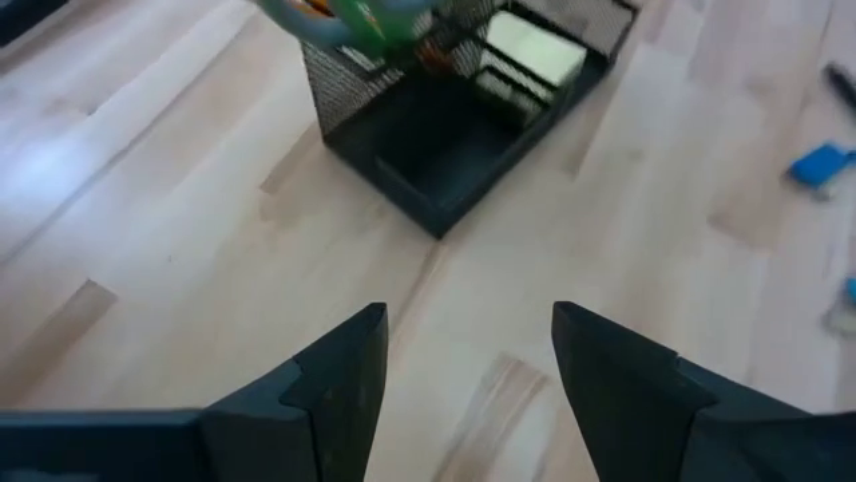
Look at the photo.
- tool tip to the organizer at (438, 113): 22.1 centimeters.
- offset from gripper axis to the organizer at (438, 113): 0.7 centimeters to the left, 3.9 centimeters up.
